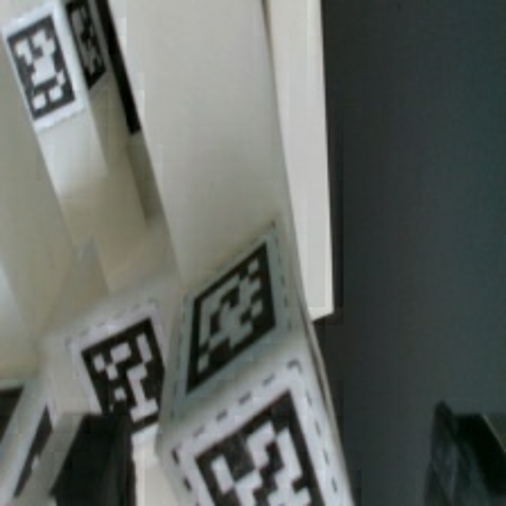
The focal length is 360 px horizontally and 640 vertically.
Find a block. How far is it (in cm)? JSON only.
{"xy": [247, 419], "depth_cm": 7.0}
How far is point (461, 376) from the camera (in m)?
0.25
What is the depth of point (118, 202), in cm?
16.9
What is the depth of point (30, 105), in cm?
14.7
